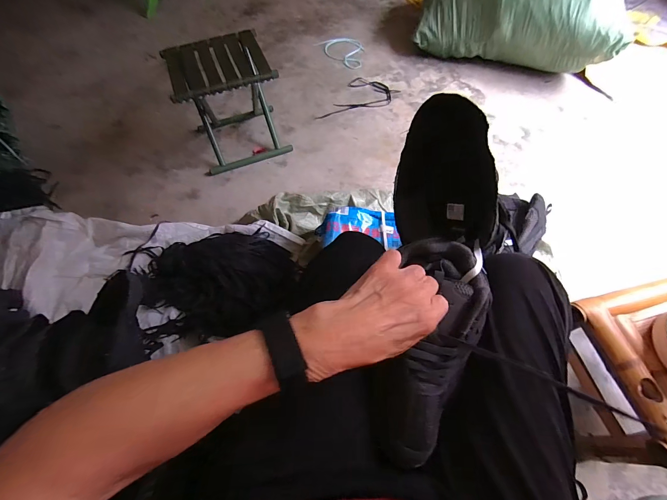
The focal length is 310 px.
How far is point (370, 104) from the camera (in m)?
1.28
